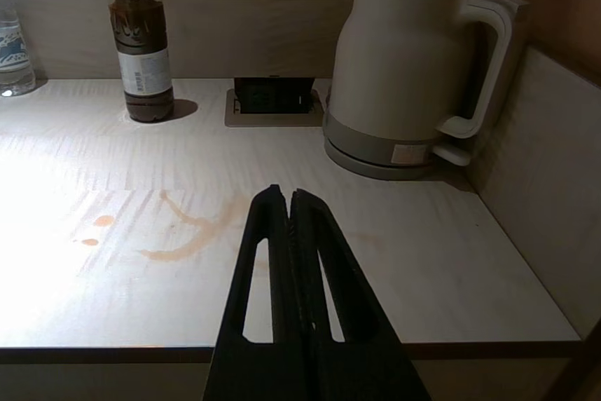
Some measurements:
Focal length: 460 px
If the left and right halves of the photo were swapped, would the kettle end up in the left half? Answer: Yes.
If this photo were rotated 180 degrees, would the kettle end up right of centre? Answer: No.
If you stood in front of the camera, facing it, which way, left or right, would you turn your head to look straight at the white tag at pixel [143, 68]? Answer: Right.
